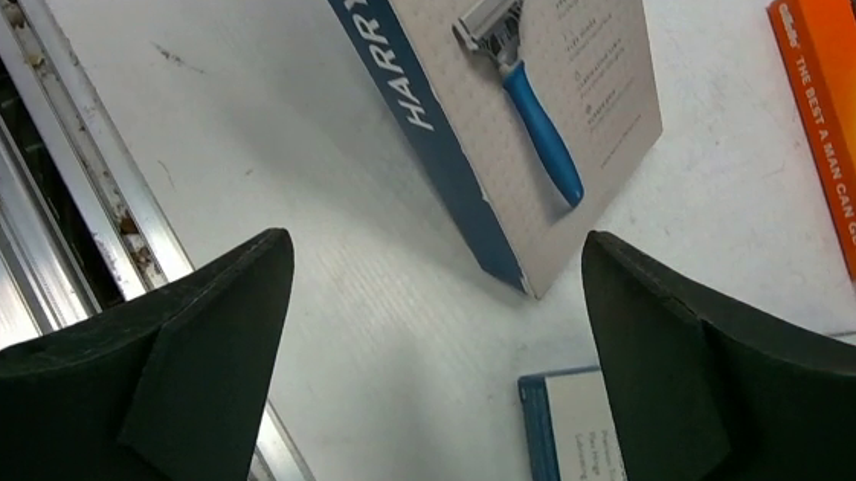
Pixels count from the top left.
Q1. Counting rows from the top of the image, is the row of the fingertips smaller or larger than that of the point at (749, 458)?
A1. smaller

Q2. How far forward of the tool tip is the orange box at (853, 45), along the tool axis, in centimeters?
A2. about 19.5 cm

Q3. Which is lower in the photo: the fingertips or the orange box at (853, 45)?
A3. the fingertips

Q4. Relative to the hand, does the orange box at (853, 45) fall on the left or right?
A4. right

